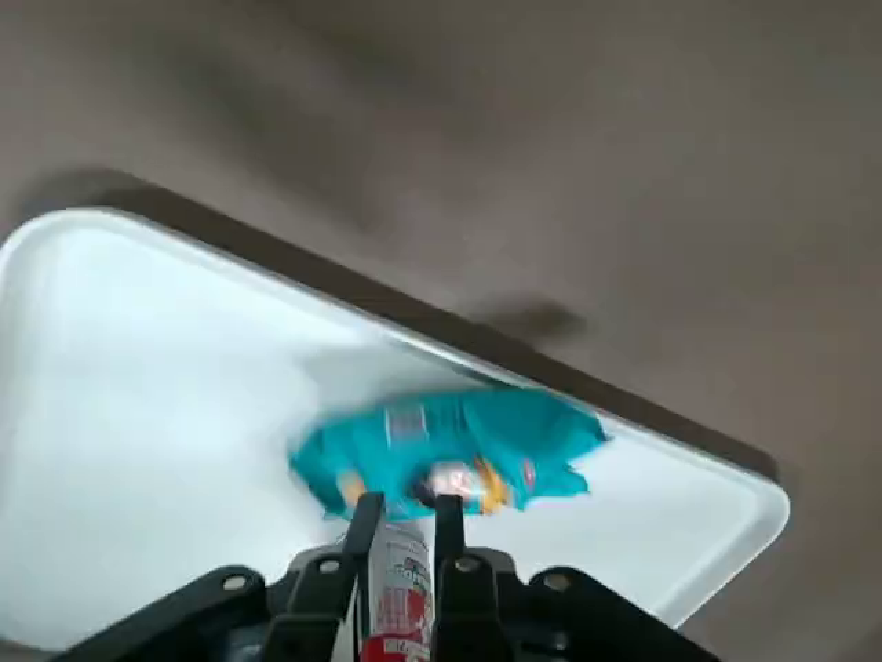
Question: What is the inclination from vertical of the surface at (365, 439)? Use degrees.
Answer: 36

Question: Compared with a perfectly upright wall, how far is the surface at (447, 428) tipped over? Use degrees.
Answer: 24

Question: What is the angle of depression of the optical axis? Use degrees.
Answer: 61

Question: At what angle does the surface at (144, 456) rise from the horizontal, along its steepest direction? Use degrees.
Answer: 1

